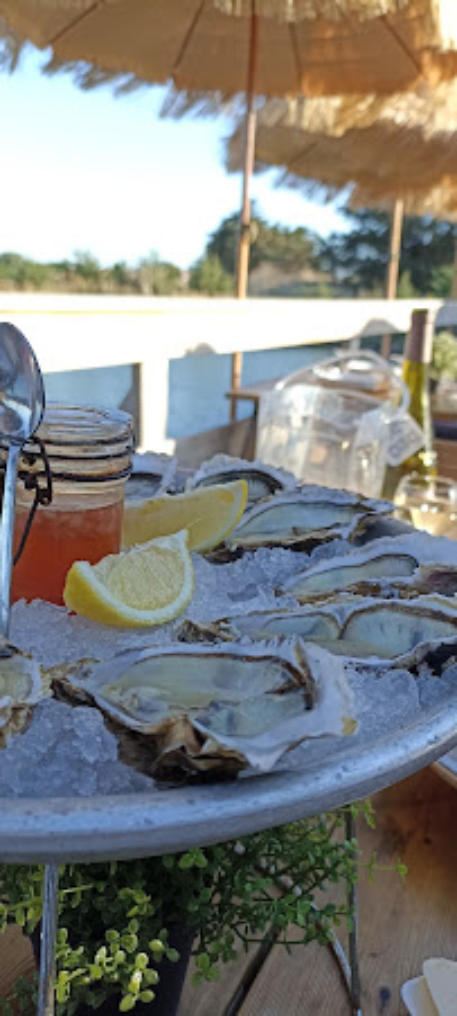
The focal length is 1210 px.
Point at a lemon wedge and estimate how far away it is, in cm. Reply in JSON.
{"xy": [133, 584], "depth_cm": 57.1}
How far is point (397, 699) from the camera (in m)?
0.485
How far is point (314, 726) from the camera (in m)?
0.418
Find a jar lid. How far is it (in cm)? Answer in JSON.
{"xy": [84, 426], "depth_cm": 58.3}
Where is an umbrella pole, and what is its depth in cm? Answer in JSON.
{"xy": [392, 264], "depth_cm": 432.7}
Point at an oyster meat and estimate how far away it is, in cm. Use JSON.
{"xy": [212, 703], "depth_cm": 45.2}
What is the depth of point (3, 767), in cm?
43.1
